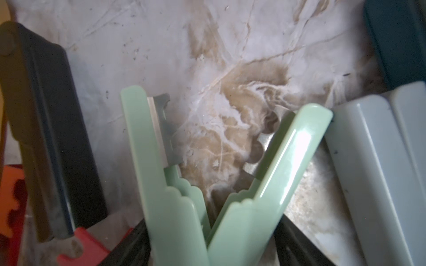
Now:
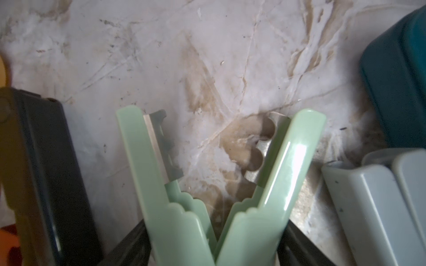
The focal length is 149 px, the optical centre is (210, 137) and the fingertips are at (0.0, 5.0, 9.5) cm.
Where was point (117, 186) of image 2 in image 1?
[118, 131]
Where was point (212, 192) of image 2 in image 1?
[211, 138]
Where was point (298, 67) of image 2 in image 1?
[304, 11]
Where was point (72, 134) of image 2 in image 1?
[75, 80]
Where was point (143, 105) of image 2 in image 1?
[145, 51]
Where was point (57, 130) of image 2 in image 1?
[61, 73]
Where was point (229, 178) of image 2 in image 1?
[228, 124]
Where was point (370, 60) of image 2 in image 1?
[375, 5]
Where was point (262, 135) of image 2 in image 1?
[263, 81]
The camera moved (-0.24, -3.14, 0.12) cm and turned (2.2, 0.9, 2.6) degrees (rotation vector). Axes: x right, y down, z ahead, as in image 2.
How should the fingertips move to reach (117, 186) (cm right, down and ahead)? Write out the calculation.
Same point in image 1: (118, 131)
Lens distortion: small
With the camera's turn undone = (118, 131) rotated by (-2.2, -0.9, -2.6) degrees = (115, 141)
Shift in y = 141 - 186 = -45 px
Pixels from centre = 141 - 137 = 4 px
Depth = (focal length * move down - pixels from centre * move ahead) / shift = (149 * (-3.14) - 4 * 0.12) / (-45) = (-467.86 - 0.48) / (-45) = -468.34 / (-45) = 10.4 cm
Right of the camera: about -6.5 cm
Down from the camera: about 3.1 cm
Offset = (right, down, depth) - fingertips = (-6.5, 3.1, 10.4) - (0.0, 5.0, 9.5) = (-6.5, -1.9, 0.9) cm
Between the fingers? no
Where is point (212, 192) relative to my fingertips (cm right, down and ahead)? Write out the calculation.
Same point in image 1: (211, 138)
Lens distortion: small
With the camera's turn undone = (211, 138) rotated by (-2.2, -0.9, -2.6) degrees = (209, 144)
Shift in y = 144 - 192 = -48 px
Pixels from centre = 144 - 137 = 7 px
Depth = (focal length * move down - pixels from centre * move ahead) / shift = (149 * (-3.14) - 7 * 0.12) / (-48) = (-467.86 - 0.84) / (-48) = -468.7 / (-48) = 9.8 cm
Right of the camera: about 0.2 cm
Down from the camera: about 3.4 cm
Offset = (right, down, depth) - fingertips = (0.2, 3.4, 9.8) - (0.0, 5.0, 9.5) = (0.2, -1.6, 0.3) cm
Between the fingers? maybe
